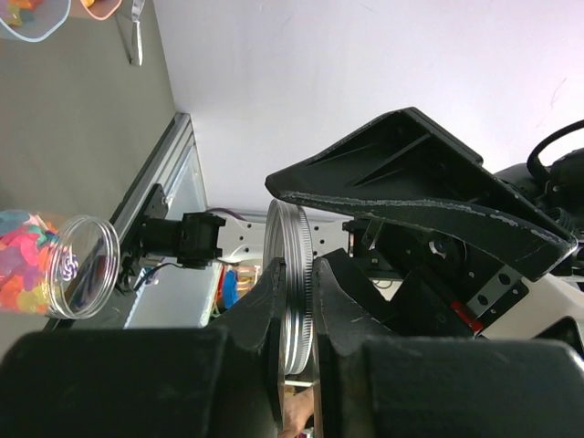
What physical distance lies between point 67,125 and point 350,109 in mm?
514

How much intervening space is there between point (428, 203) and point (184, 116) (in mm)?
700

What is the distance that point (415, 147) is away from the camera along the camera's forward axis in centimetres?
17.3

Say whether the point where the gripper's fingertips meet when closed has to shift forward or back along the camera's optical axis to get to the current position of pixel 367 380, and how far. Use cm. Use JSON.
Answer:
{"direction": "back", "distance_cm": 10.8}

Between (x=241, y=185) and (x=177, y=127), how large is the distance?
0.239 metres

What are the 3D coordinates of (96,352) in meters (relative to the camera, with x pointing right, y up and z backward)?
(-0.019, -0.012, -0.033)

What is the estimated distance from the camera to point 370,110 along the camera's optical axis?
0.730m

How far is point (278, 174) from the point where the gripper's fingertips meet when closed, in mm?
43

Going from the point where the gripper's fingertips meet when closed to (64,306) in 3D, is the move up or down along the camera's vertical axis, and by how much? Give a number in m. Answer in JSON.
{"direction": "down", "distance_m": 0.051}

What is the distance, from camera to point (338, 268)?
0.254 metres

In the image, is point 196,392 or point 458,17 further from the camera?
point 458,17

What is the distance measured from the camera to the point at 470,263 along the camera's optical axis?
20.0cm

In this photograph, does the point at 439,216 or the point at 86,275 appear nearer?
the point at 439,216

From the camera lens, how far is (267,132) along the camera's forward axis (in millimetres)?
788

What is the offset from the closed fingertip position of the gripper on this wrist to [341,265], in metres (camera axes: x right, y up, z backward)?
(0.031, -0.014, -0.107)

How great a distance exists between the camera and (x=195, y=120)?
0.782 meters

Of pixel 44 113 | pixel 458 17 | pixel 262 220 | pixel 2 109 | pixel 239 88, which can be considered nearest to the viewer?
pixel 2 109

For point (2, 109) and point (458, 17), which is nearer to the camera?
point (2, 109)

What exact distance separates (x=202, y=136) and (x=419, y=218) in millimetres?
734

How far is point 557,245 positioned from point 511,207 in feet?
0.074

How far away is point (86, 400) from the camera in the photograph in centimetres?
3.1

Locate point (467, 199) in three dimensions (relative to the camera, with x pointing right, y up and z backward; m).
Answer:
(0.078, 0.009, -0.162)

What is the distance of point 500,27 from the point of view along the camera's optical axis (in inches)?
23.53

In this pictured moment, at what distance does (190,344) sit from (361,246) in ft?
1.510

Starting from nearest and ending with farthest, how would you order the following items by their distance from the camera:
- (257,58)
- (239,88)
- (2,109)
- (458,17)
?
(2,109) < (458,17) < (257,58) < (239,88)

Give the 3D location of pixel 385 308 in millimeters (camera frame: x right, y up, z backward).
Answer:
(60, -60, -241)

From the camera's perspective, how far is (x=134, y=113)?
21.22 inches
